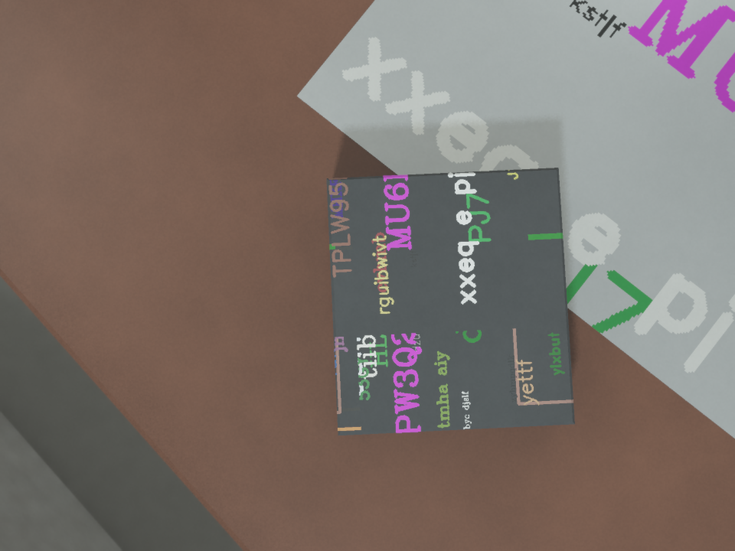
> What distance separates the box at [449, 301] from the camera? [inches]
14.3
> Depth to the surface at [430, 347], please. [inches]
14.2
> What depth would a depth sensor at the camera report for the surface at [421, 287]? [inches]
14.3
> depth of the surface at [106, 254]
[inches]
15.5
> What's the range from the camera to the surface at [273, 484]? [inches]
15.3
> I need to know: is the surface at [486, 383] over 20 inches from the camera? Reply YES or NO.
NO
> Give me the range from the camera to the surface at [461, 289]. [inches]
14.3
